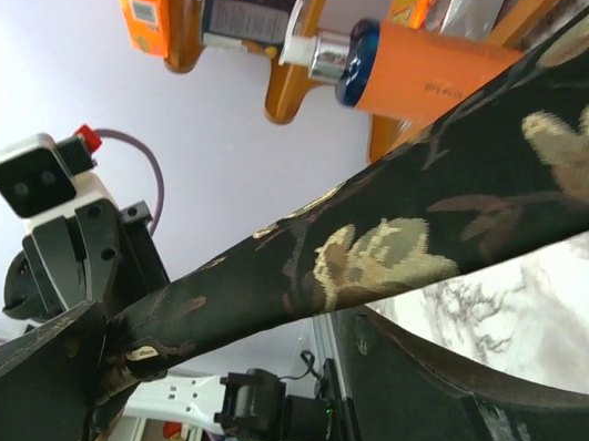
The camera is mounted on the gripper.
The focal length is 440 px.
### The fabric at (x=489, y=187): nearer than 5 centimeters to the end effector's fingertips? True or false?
False.

